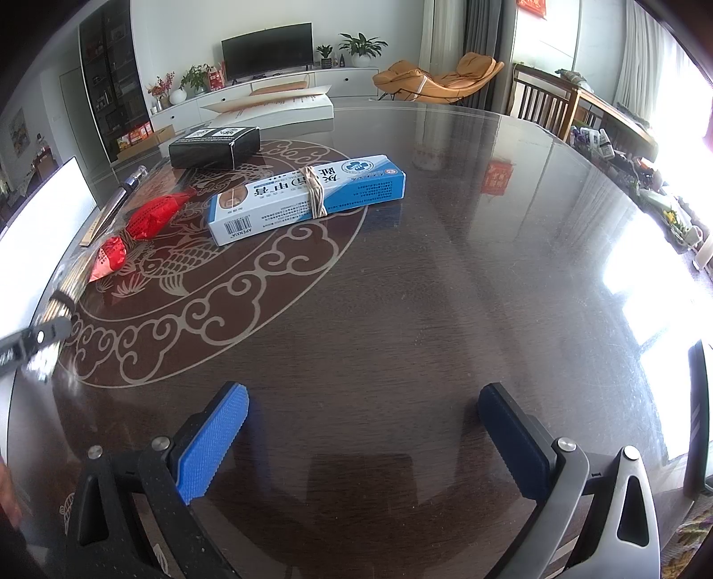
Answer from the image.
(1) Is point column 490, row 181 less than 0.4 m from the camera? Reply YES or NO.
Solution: YES
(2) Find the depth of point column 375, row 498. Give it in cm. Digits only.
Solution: 8.9
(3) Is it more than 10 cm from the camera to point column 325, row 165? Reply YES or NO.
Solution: YES
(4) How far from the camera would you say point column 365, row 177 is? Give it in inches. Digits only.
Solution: 7.0
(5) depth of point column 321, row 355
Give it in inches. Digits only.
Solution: 5.0
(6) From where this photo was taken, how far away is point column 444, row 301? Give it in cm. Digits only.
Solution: 14.4
